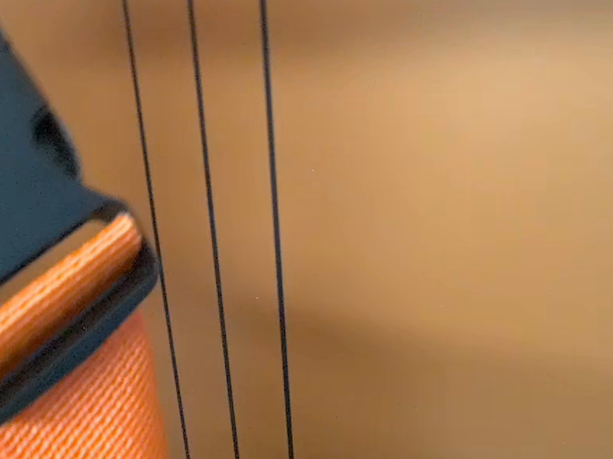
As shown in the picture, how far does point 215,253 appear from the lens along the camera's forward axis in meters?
0.265

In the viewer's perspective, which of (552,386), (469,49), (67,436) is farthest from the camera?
(552,386)

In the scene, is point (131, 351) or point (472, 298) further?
point (472, 298)

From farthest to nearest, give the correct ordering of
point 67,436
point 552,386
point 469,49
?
point 552,386
point 469,49
point 67,436

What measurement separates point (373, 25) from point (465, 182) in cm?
6.3

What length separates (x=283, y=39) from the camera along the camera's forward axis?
0.219 meters

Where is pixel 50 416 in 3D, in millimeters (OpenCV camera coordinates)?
(-43, 29, 81)

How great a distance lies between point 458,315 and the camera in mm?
224

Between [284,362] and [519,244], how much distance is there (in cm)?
11.8

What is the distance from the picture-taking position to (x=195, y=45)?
0.236 metres

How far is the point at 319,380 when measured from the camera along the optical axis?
26.0 centimetres

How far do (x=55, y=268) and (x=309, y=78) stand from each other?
15.6 centimetres

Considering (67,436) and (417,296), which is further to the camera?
(417,296)

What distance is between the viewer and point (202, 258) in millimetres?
268

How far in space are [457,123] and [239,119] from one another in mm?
89

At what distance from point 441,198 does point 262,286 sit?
91mm

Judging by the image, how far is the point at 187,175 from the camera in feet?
0.843

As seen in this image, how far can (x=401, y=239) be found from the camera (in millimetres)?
224

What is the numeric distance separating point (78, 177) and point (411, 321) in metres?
0.168

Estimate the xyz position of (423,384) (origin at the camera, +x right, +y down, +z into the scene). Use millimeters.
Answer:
(47, 62, 239)

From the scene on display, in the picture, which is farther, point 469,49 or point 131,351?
point 469,49

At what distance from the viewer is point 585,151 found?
191mm

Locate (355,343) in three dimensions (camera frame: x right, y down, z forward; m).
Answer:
(0.019, 0.048, 0.246)
